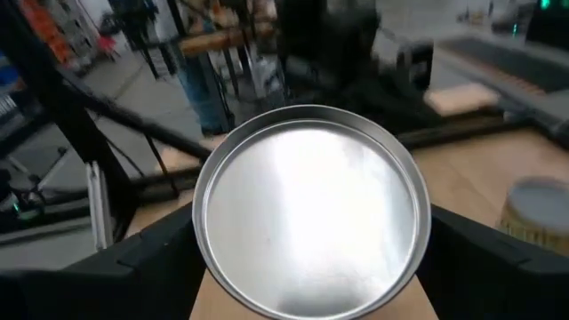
Operator: Do the fingers need to come up or go down in the wrist cam's view to aim at the silver lid at pixel [313, 205]?
Robot: Up.
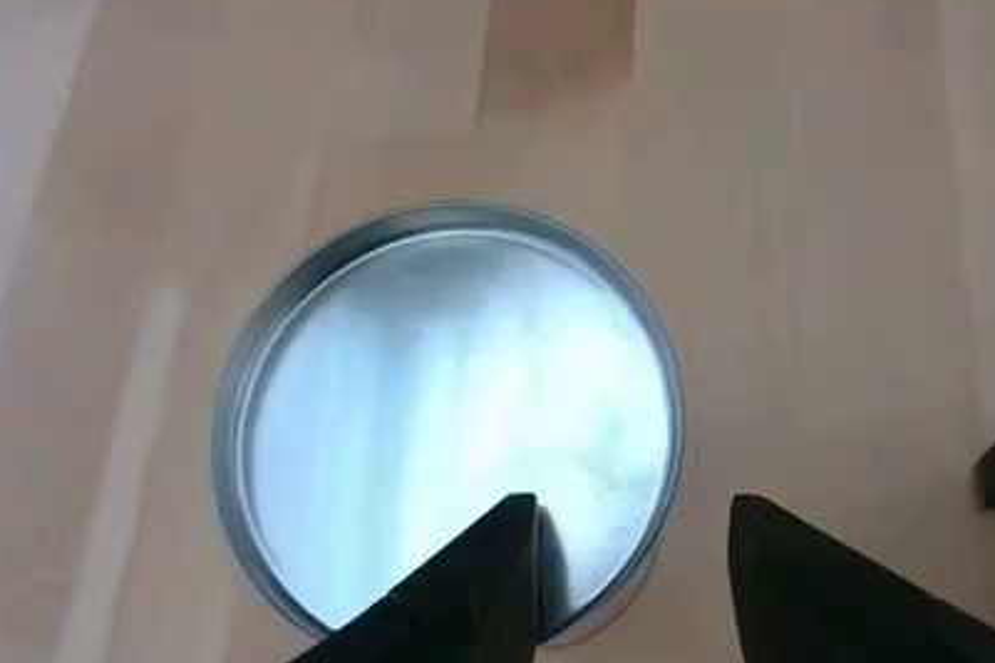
Operator: Do the fingers need to come up or go down in the wrist cam's view to aim at the silver lid?
Robot: Up.
